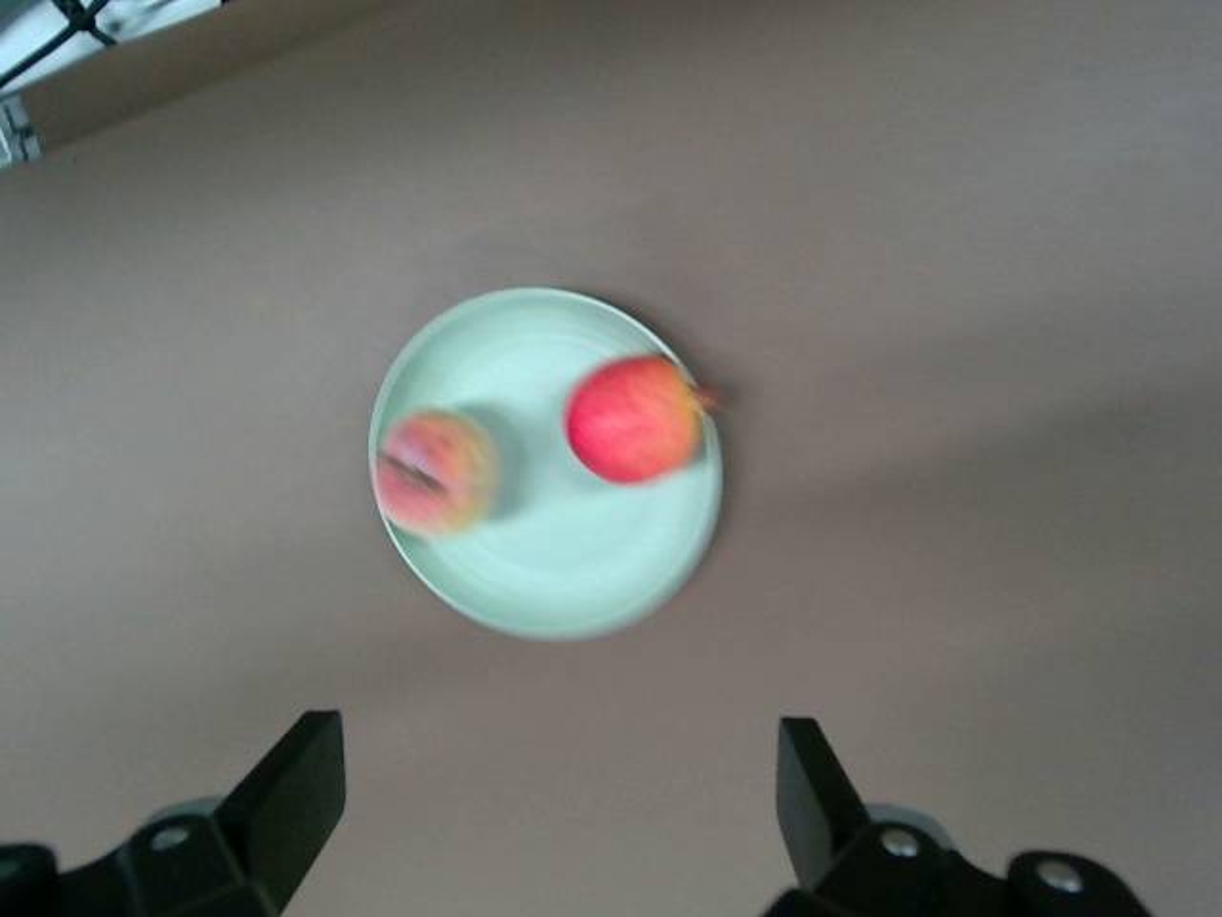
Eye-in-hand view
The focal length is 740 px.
width of the peach seen at (x=440, y=467) in scene: 7 cm
the red fruit seen at (x=634, y=411) grip opening: 7 cm
farther target (the green plate, the red fruit seen at (x=634, y=411)): the green plate
distance the peach seen at (x=440, y=467) to the red fruit seen at (x=634, y=411): 12 cm
